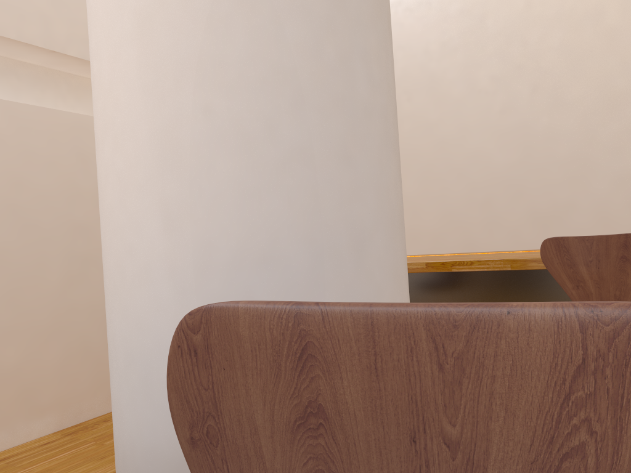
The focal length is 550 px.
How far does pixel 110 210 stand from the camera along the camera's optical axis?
0.67 metres

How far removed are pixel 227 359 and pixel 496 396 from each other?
20cm

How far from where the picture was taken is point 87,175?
2511 mm

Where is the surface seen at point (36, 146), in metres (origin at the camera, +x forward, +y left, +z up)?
(2.30, 1.18, 0.38)

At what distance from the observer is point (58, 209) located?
2374 millimetres

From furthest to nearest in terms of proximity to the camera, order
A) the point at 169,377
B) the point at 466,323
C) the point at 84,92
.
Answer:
the point at 84,92 → the point at 169,377 → the point at 466,323

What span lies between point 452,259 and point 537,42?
296 cm

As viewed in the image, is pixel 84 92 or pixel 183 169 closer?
pixel 183 169

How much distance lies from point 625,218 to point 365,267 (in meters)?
4.28

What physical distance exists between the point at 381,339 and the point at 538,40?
15.8 feet

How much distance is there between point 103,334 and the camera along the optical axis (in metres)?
2.53

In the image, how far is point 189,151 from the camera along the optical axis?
23.5 inches

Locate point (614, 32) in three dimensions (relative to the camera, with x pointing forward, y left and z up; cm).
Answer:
(423, -231, 158)

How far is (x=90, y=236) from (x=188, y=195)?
2.11 metres

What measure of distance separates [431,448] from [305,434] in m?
0.09

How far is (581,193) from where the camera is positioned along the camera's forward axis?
4.38 metres

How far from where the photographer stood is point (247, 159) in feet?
1.94

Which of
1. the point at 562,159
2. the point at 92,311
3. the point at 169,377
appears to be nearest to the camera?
the point at 169,377

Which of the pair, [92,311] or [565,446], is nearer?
[565,446]

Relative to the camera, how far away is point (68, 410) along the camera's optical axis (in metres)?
2.36

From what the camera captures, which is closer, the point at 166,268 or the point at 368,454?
the point at 368,454

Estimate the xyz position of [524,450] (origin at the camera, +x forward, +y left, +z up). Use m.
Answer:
(0.31, -0.12, -0.12)

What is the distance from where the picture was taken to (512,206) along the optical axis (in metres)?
4.65
